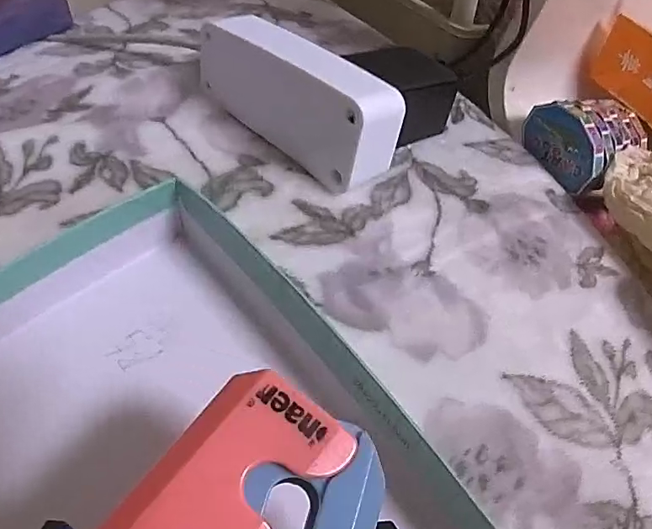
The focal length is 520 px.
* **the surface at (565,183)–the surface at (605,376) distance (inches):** 4.8
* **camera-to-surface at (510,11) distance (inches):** 10.6
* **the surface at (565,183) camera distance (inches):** 10.9
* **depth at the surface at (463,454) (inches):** 6.6
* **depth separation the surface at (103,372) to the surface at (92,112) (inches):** 3.7
